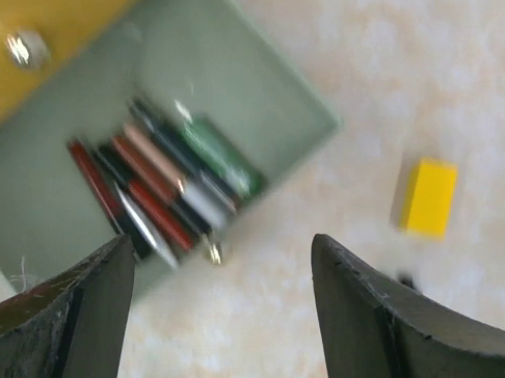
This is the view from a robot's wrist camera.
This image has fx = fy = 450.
> How broad is the yellow cube at pixel <434, 174>? In inches, please. Roughly is fine.
1
> Give me the longest visible dimension of the yellow cube at pixel <434, 174>. In inches, please. Roughly is fine.
2
> Quick one: depth of the grey-green tray? In inches, please. Roughly is fine.
13
